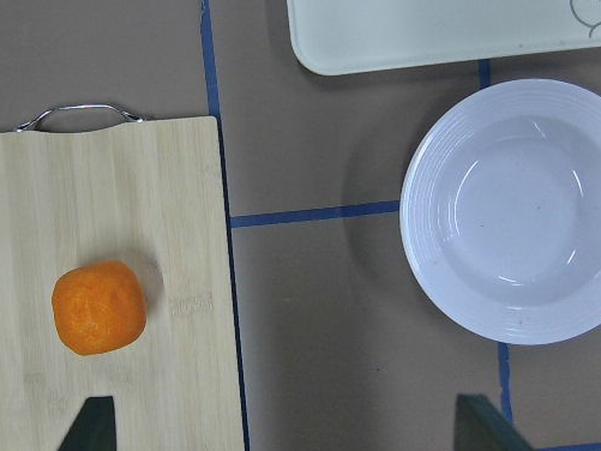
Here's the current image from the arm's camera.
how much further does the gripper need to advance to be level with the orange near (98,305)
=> That'd be 266 millimeters.
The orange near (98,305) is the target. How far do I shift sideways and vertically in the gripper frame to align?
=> Go 120 millimeters to the left and 44 millimeters down.
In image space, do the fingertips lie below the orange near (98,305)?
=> Yes.
